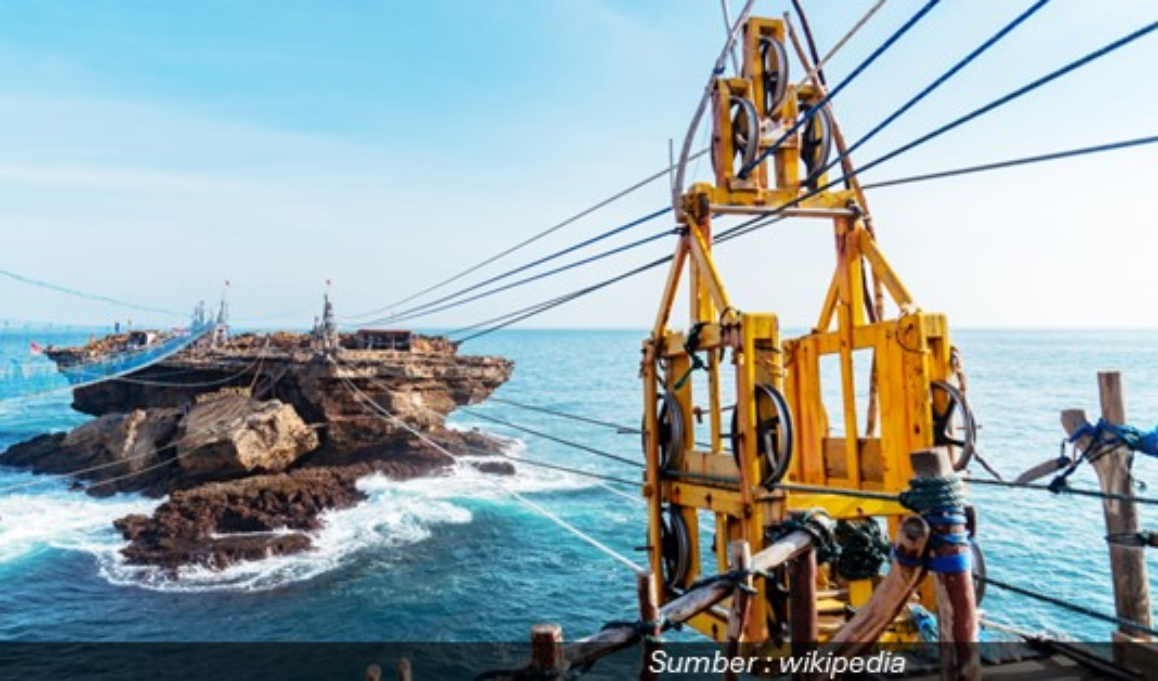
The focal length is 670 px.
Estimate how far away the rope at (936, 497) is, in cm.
368.0
